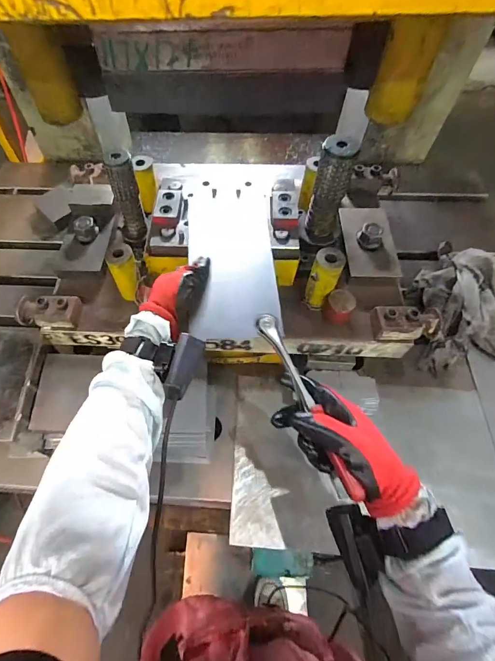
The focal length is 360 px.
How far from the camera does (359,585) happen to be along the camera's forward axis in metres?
0.377

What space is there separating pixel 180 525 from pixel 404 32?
1381mm

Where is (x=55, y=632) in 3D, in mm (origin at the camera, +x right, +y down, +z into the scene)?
(-115, 177, 210)

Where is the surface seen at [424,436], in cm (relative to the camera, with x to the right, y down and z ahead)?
(28.4, 17.0, 63.5)

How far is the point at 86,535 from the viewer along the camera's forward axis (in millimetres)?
259

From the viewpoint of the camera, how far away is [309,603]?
116.7cm

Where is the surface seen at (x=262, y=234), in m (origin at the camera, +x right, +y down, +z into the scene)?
(0.018, -0.146, 0.543)

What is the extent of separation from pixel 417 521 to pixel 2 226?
0.963 metres

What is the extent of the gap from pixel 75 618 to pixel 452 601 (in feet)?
0.986

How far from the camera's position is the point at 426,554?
351 millimetres

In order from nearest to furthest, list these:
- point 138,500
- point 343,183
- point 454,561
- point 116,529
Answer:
point 116,529 → point 138,500 → point 454,561 → point 343,183

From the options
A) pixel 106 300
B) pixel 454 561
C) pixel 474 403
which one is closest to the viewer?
pixel 454 561

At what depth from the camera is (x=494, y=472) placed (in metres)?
0.609

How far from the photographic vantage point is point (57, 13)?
10.1cm

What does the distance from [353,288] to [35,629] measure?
0.589 metres

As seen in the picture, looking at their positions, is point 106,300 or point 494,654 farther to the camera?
point 106,300

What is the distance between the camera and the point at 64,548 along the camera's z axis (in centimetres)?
24.4

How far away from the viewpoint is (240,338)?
56.3 centimetres

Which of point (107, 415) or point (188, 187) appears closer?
point (107, 415)

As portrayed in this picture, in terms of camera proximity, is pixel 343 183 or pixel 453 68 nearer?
pixel 343 183

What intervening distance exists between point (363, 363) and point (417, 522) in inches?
14.40

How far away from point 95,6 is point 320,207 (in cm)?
46.9

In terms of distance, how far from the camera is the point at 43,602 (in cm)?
21.9
